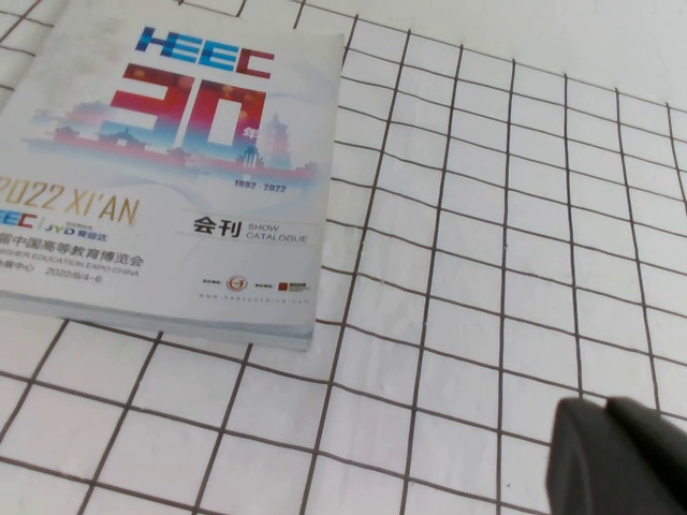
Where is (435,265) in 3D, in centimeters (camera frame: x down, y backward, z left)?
(-0.4, -43.4, -6.3)

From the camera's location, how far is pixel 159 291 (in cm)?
36.4

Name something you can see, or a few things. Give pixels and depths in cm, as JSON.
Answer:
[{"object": "tabletop", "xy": [483, 215], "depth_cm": 47.4}, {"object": "book", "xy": [162, 161], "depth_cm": 42.3}]

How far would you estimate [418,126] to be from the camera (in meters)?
0.52

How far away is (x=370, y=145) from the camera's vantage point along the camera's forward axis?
49.1 cm

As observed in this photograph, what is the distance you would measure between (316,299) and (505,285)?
13.4 centimetres

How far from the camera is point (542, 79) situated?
59.4 centimetres

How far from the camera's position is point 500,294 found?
43.2 cm

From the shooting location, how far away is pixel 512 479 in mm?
356

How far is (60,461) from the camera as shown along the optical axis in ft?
1.01

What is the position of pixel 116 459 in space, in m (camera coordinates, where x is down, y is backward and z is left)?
(0.090, -0.314, 0.108)

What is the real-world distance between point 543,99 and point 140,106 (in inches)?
13.49

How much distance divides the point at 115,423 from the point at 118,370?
29 mm

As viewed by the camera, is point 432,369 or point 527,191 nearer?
point 432,369

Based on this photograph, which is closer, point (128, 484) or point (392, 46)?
point (128, 484)

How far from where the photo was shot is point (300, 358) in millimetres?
368

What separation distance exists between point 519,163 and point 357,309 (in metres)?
0.21

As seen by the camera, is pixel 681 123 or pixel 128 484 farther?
pixel 681 123
